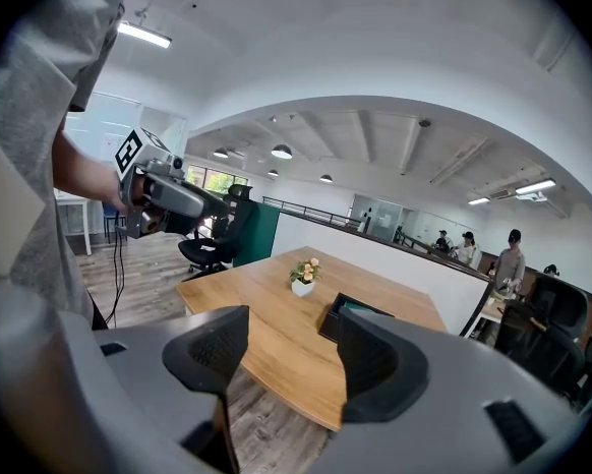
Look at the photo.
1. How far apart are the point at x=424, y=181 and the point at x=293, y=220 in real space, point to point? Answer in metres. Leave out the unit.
6.22
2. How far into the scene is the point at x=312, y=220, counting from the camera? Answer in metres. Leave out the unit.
1.29
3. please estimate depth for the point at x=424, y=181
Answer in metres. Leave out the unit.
4.64
